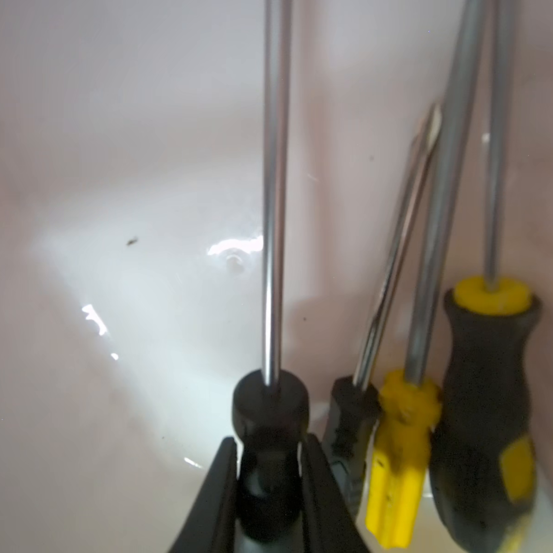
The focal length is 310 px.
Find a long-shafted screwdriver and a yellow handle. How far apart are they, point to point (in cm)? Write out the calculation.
Long-shafted screwdriver: at (345, 429), depth ≈ 10.7 cm
Yellow handle: at (409, 404), depth ≈ 10.0 cm
Gap in the image plane ≈ 2.2 cm
Depth gap = 10.7 - 10.0 = 0.7 cm
Straight-line distance = √(gap in the image plane² + depth gap²) = √(2.2² + 0.7²) = 2.3 cm
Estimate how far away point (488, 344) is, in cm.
7.9
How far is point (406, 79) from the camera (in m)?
0.071
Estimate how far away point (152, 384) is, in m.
0.126
